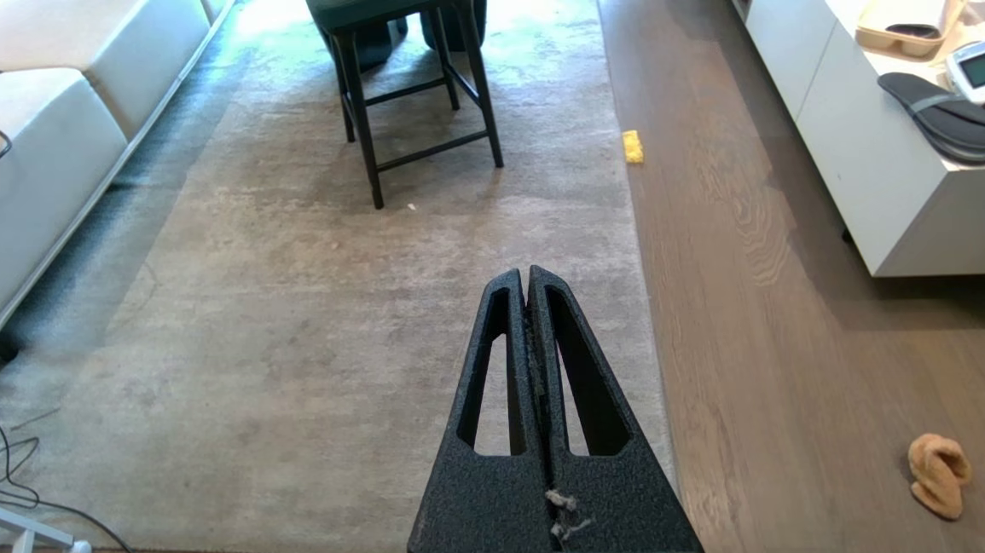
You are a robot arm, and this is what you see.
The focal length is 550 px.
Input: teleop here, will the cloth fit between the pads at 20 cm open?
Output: yes
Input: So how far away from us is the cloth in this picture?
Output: 100.8 cm
